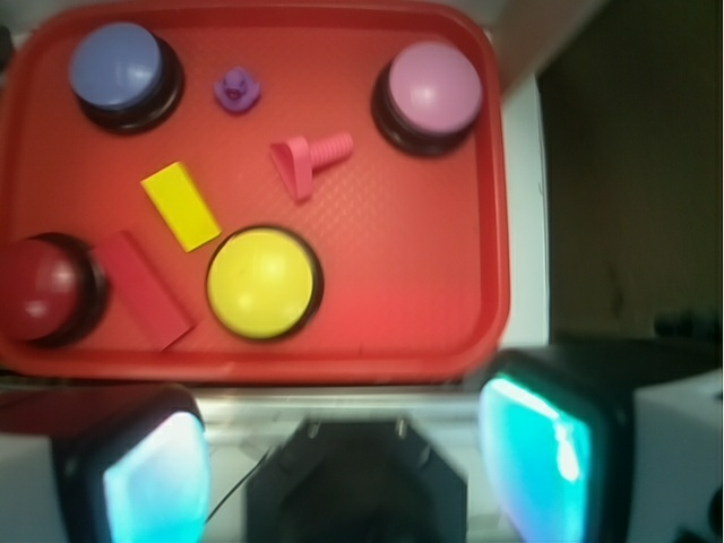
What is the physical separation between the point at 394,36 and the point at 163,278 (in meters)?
0.274

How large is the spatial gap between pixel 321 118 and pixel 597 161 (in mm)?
216

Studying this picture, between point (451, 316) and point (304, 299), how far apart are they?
0.121m

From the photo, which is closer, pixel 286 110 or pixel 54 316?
pixel 54 316

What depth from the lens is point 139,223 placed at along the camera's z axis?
280mm

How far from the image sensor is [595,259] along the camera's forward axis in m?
0.275

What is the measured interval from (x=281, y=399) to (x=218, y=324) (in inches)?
2.86

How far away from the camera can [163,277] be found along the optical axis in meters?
0.275

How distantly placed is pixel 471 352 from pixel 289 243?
0.501ft

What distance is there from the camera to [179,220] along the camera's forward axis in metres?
0.266

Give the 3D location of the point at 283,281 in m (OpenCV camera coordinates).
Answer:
(-0.040, 0.003, 0.245)

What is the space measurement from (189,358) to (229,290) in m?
0.065

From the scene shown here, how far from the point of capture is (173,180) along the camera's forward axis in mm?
261

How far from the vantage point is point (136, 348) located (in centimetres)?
26.7

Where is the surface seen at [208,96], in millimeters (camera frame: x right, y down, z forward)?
(-108, -144, 292)

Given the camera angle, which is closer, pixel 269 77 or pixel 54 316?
pixel 54 316

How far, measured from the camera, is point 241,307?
241 mm

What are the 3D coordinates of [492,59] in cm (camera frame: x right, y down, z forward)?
(12.1, -17.6, 29.1)

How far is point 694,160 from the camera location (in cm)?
20.1

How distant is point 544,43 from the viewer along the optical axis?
0.224m

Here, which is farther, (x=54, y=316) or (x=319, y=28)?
(x=319, y=28)
